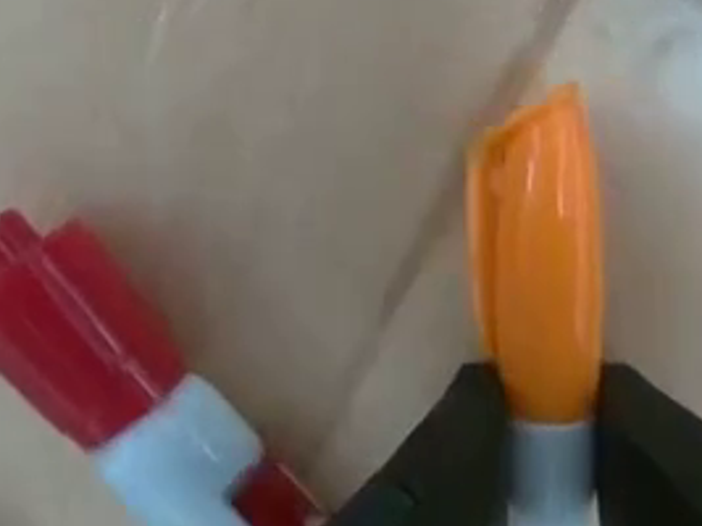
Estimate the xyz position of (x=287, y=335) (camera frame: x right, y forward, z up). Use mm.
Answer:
(-8, 115, -9)

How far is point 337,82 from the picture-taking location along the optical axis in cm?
10.5

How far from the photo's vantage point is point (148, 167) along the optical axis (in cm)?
11.1

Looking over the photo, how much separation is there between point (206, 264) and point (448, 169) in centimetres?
3.4

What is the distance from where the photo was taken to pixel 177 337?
0.384ft

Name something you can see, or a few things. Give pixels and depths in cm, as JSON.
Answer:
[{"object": "orange-capped marker", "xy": [537, 282], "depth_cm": 9.2}]

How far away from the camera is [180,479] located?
10.6 centimetres

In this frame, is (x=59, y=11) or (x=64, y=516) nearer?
(x=59, y=11)

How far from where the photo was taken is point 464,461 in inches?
3.03

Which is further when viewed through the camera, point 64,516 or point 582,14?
point 64,516

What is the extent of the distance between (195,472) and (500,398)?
3.8 cm

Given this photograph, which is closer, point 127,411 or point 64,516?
point 127,411

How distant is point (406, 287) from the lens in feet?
0.365

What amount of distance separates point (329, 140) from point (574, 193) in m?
0.032

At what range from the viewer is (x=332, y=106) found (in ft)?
0.347

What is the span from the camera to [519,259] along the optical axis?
9.3cm

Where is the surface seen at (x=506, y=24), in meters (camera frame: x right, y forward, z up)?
(0.019, 0.100, 0.029)
